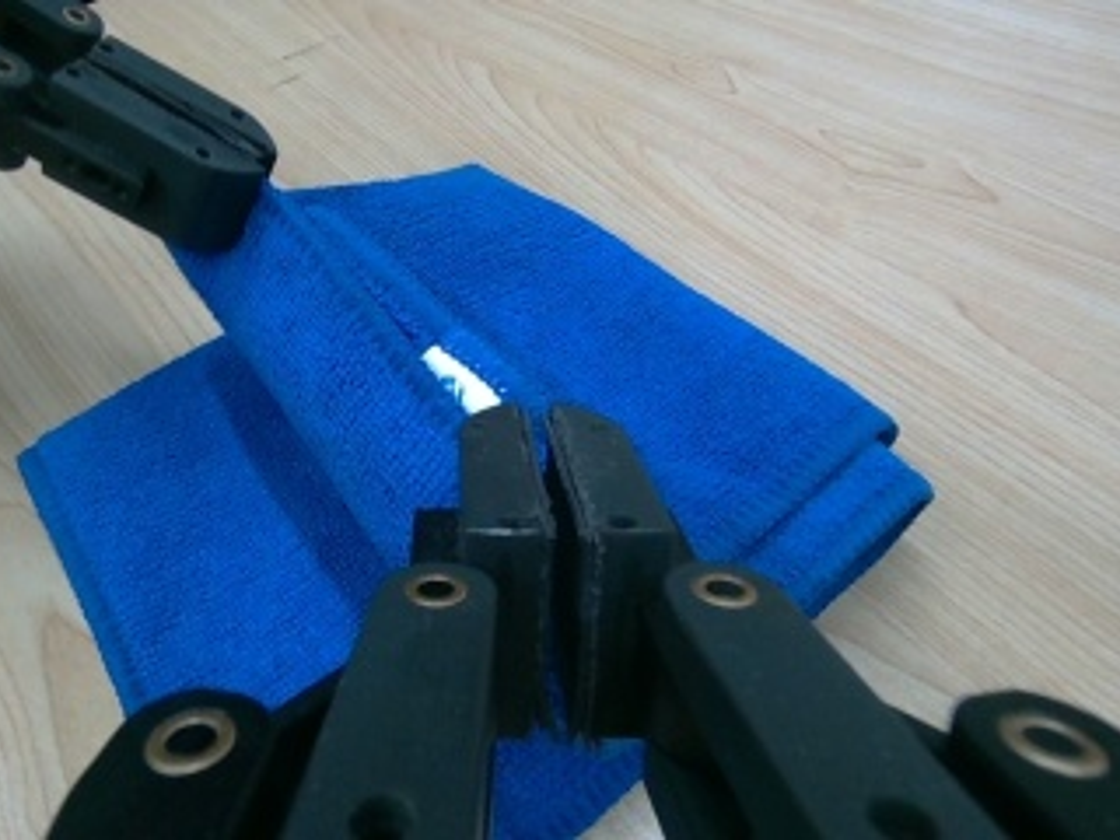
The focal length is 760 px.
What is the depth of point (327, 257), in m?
0.142
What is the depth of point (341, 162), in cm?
28.5
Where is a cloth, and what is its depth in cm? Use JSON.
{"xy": [197, 516], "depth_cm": 17.0}
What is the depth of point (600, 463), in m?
0.089
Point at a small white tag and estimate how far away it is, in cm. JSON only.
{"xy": [477, 397], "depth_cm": 11.2}
